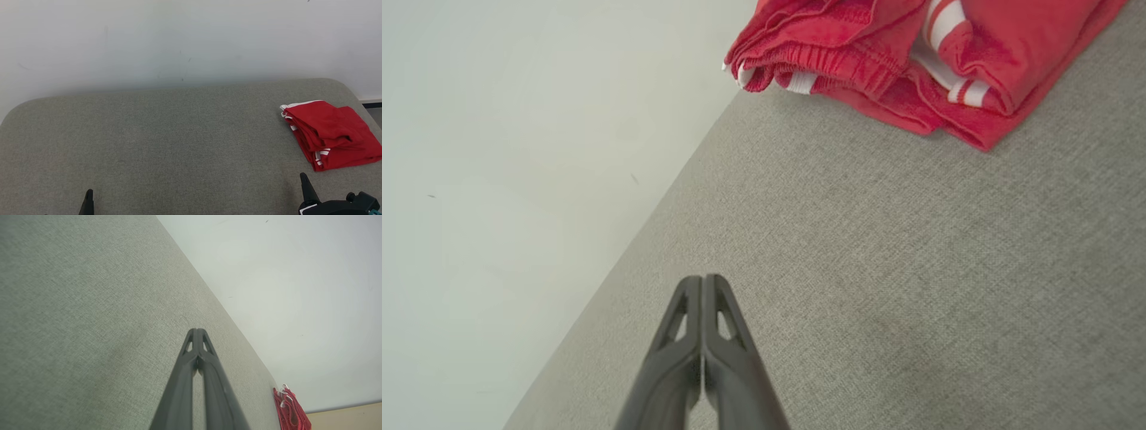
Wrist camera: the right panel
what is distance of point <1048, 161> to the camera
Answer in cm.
17.1 centimetres

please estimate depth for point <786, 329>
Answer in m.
0.222 metres

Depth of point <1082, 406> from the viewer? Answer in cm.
12.4 centimetres

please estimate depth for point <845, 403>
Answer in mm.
175 millimetres

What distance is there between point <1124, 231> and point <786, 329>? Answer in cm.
14.3 centimetres

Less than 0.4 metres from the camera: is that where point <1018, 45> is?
Yes

